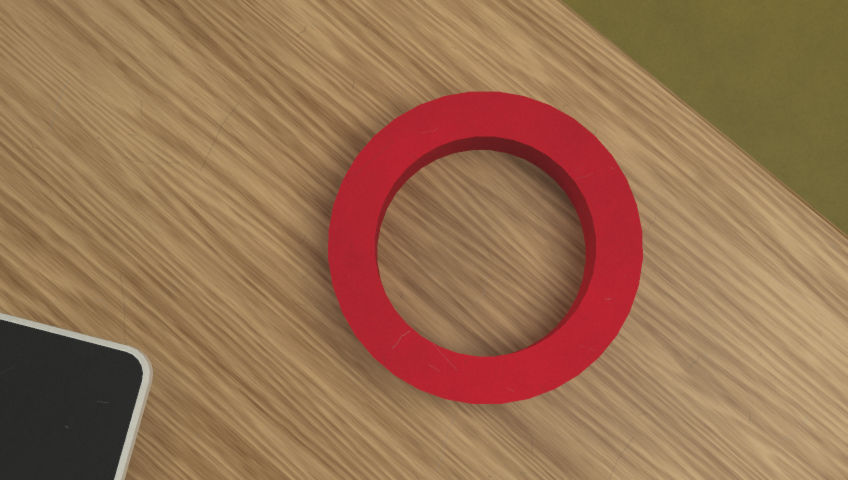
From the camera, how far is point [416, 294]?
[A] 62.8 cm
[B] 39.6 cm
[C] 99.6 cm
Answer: B
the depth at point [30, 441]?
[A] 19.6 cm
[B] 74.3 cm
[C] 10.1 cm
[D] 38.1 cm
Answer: D
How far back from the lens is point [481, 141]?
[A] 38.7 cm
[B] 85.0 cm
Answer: A
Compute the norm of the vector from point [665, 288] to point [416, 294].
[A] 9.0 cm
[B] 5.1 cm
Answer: A
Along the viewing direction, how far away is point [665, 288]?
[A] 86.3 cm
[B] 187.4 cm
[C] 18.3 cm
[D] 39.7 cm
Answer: D
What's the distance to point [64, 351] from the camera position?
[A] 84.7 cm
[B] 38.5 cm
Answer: B
